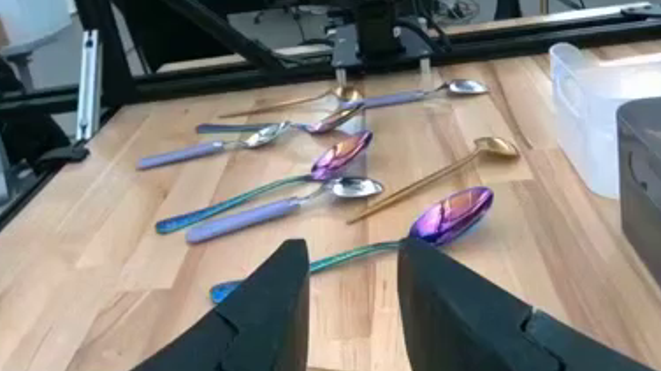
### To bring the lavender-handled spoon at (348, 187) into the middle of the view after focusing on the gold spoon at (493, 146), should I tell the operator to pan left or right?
Left.

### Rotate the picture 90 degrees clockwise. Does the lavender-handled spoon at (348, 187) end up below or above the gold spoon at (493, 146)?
Above.

